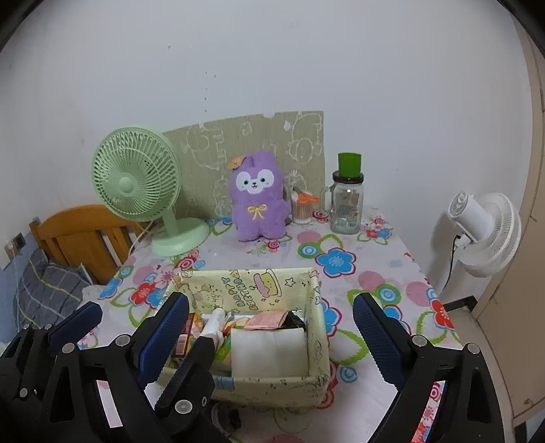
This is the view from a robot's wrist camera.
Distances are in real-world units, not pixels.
A straight line from the spot at [385, 178] to the spot at [417, 230] would be twenty-five centimetres long.
The straight-line distance between the spot at [166, 106] and the spot at [442, 309] is seventy-eight centimetres.
In terms of distance to the camera, between the spot at [417, 230] and the spot at [442, 309] the larger belongs to the spot at [417, 230].
The spot at [337, 312] and the spot at [104, 243] differ in depth, and the closer of them is the spot at [337, 312].
